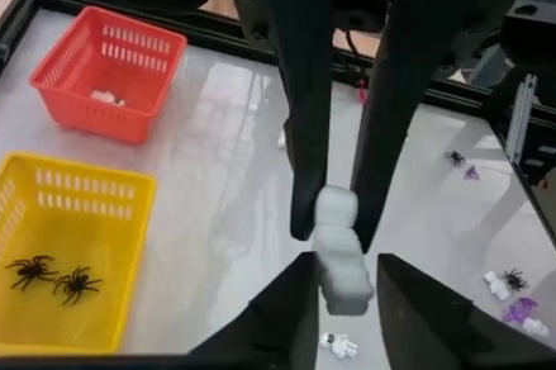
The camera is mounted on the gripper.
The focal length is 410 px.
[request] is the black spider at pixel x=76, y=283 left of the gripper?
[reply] yes
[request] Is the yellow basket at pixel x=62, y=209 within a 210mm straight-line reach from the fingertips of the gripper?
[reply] no
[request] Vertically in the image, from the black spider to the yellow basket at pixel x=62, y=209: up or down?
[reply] up
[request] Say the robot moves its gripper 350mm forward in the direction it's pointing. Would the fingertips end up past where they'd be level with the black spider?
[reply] yes
